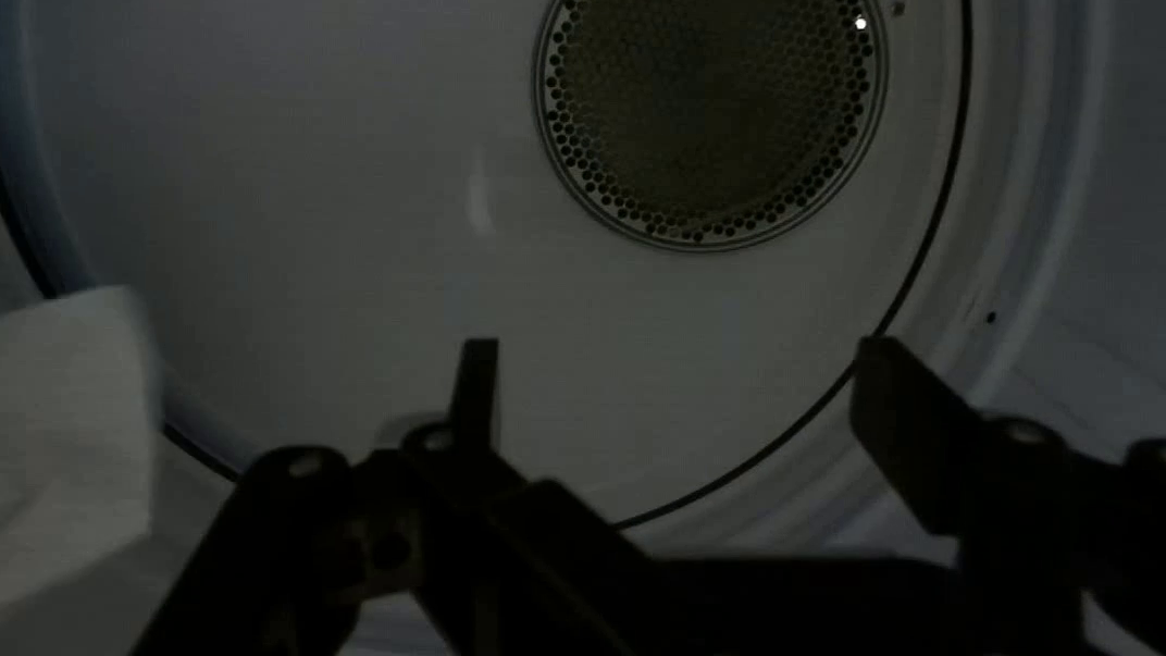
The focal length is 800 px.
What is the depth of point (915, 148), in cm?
46.0
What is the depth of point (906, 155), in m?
0.463
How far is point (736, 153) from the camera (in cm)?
48.4
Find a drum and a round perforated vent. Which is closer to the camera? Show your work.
Drum: at (1041, 70), depth ~ 41.1 cm
Round perforated vent: at (705, 75), depth ~ 47.0 cm
Compare the depths: 41.1 < 47.0
Answer: drum
